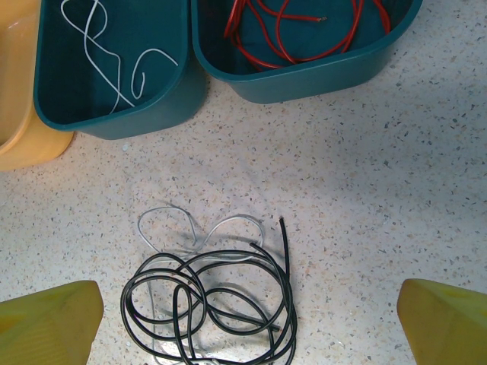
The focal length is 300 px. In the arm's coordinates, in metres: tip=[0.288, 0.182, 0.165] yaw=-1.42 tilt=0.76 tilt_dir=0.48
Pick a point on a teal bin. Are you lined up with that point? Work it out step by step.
Teal bin: at (73, 98)
Spot straight below the gripper: (306, 275)
Error right in the picture: about -0.228 m
Error up in the picture: about 0.179 m
Picture right, in the arm's axes = (cos(yaw), sin(yaw)) = (cos(-1.42), sin(-1.42)) = (0.150, -0.989)
Picture up, in the arm's axes = (-sin(yaw), cos(yaw)) = (0.989, 0.150)
Move = error right * picture right + error up * picture up = -0.228 * (0.150, -0.989) + 0.179 * (0.989, 0.150) = (0.143, 0.252) m
New position = tip + move = (0.288, 0.182) + (0.143, 0.252) = (0.431, 0.434) m
Length of the move = sqrt(0.143^2 + 0.252^2) = 0.290 m
Lined up (within 0.02 m)? 0.290 >= 0.02, so no
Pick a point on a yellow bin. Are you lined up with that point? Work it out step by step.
Yellow bin: at (29, 142)
Spot straight below the gripper: (306, 275)
Error right in the picture: about -0.255 m
Error up in the picture: about 0.126 m
Picture right, in the arm's axes = (cos(yaw), sin(yaw)) = (cos(-1.42), sin(-1.42)) = (0.150, -0.989)
Picture up, in the arm's axes = (-sin(yaw), cos(yaw)) = (0.989, 0.150)
Move = error right * picture right + error up * picture up = -0.255 * (0.150, -0.989) + 0.126 * (0.989, 0.150) = (0.086, 0.271) m
New position = tip + move = (0.288, 0.182) + (0.086, 0.271) = (0.374, 0.453) m
Length of the move = sqrt(0.086^2 + 0.271^2) = 0.284 m
Lined up (within 0.02 m)? 0.284 >= 0.02, so no
